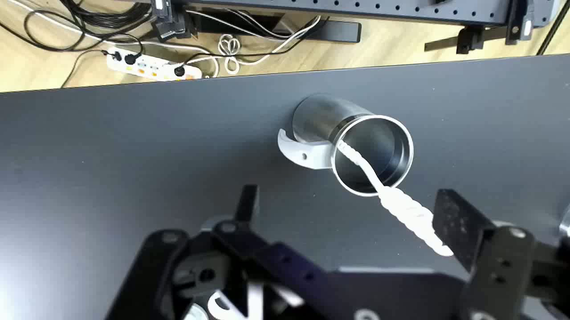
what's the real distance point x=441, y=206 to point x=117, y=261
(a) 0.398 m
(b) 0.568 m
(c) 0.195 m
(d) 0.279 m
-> b
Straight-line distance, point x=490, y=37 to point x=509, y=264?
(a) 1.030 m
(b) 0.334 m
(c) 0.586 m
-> c
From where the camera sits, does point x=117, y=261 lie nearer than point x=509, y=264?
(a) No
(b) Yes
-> a
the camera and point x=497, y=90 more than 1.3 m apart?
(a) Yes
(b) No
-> b
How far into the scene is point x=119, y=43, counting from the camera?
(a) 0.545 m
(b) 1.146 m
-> b
